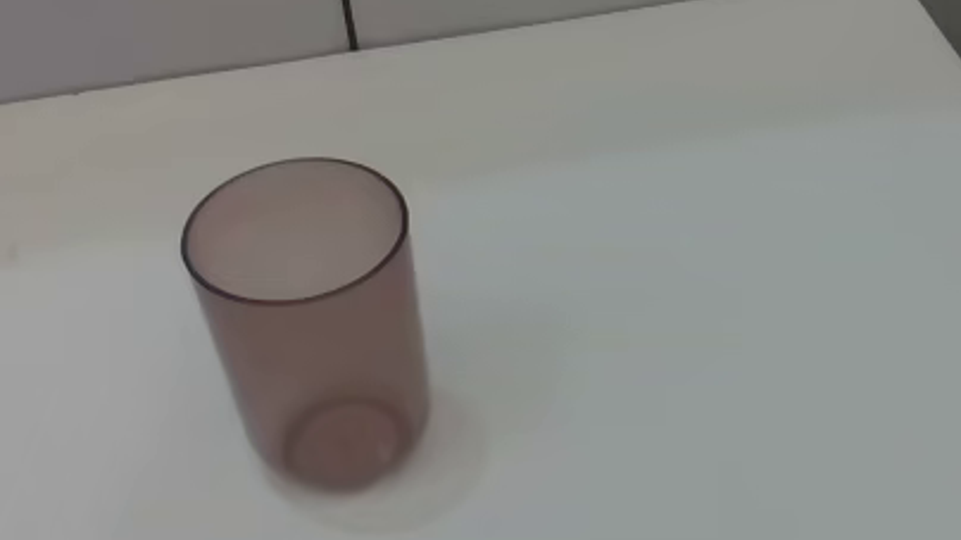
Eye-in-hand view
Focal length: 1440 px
Query: For my lab report, what is the width of the pinkish-mauve cup? No need to be exact. Answer in a sentence.
Result: From the image, the width of the pinkish-mauve cup is estimated at 0.06 m.
Query: How long does the pinkish-mauve cup measure from end to end? No need to be exact. Answer in a sentence.
Result: The estimated length of the pinkish-mauve cup is 0.11 m.
Query: Depth of the pinkish-mauve cup from the viewer? No need to be exact. Answer in a sentence.
Result: The distance from the camera to the pinkish-mauve cup comes out to 0.43 m.
